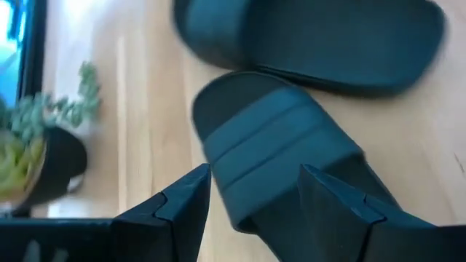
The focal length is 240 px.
Input: how do i move the hand so it points straight at the wide strap @ (x=214, y=22), left/right and up/down
(Unit: cm)
Output: 2.8 left, 7.6 up
Input: Are my fingertips within 7 centimeters of the black slide @ (x=350, y=46)? Write 1 for yes and 0 for no.
Output: 0
Input: What is the depth gap between the gripper fingertips and the wide strap @ (x=214, y=22), along the approach direction only? (Unit: cm)
Output: 12.0
